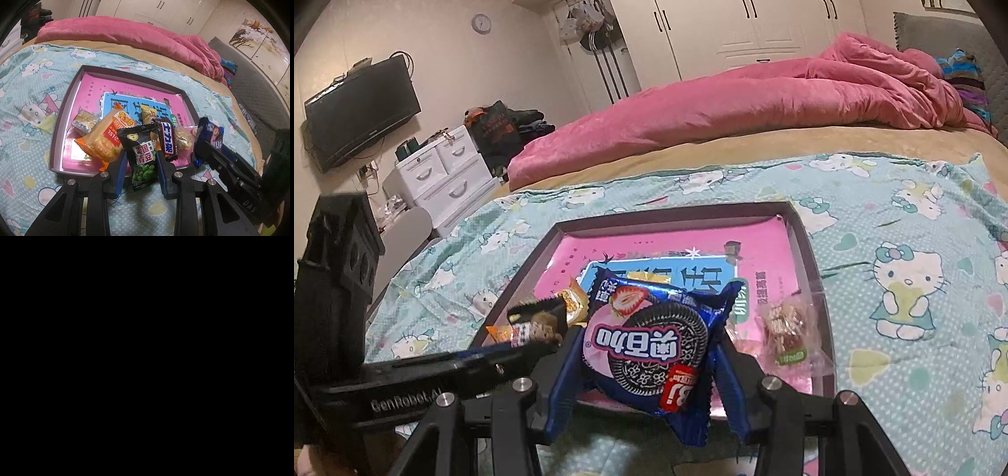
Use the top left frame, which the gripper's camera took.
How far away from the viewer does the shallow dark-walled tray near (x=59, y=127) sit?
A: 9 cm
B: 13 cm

B

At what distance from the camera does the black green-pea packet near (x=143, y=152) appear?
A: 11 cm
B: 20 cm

A

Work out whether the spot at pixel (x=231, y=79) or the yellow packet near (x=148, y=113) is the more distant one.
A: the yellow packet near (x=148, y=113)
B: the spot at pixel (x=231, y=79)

B

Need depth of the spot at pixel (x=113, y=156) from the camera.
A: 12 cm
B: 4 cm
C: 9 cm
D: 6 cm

A

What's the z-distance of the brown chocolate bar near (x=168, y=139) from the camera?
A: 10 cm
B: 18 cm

B

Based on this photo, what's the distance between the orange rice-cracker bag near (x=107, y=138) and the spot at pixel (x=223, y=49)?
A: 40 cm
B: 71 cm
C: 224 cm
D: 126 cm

C

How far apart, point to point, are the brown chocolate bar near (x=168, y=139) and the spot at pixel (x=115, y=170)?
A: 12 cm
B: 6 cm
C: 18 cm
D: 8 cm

A

